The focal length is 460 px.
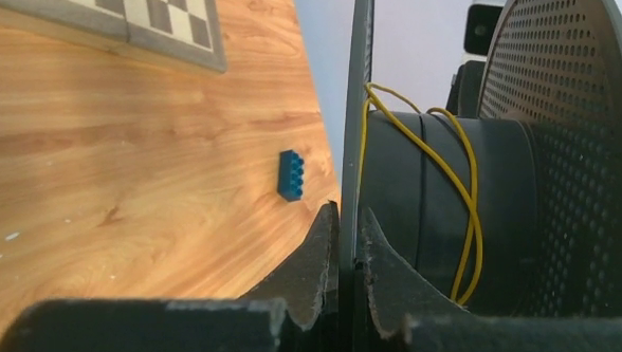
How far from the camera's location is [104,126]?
36.8cm

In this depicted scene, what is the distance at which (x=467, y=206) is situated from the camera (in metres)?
0.155

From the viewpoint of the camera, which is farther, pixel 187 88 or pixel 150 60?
pixel 187 88

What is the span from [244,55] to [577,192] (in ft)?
1.717

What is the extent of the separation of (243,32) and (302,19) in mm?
302

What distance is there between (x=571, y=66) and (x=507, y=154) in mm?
39

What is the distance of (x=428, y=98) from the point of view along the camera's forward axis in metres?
0.822

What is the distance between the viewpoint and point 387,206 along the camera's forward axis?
0.514 feet

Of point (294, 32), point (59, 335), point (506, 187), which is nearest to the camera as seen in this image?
point (59, 335)

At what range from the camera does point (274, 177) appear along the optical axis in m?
0.609

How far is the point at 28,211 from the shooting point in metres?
0.301

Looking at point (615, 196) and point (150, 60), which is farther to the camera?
point (150, 60)

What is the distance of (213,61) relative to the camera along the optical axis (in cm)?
48.0

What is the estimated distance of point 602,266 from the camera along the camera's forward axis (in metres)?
0.113

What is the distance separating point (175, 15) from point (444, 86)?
527 mm

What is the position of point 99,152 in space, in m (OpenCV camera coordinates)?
(-0.159, -0.018, 0.359)

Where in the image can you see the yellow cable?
(472, 197)

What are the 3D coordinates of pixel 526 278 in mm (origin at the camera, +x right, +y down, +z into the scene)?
(74, 35, 152)
